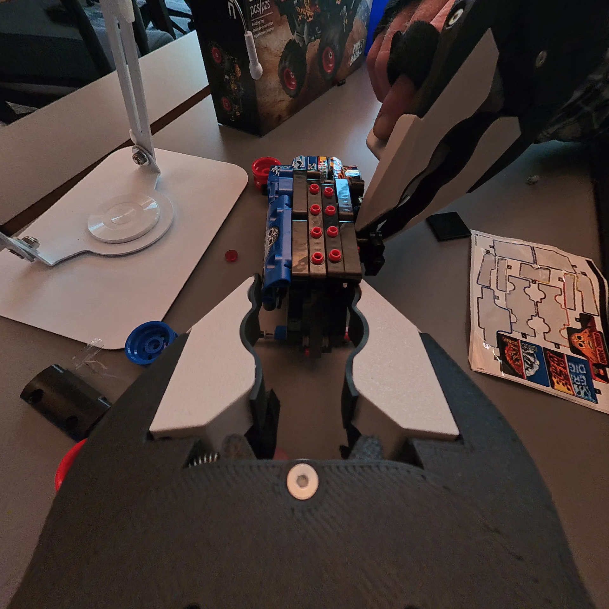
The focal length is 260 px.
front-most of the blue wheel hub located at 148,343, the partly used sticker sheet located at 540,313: The blue wheel hub
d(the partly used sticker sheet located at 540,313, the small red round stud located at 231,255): 26.2 cm
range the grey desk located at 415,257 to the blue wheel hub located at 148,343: 22.8 cm
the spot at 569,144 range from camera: 31.7 cm
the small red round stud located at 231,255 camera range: 22.8 cm
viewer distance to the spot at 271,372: 18.1 cm
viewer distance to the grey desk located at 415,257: 23.3 cm
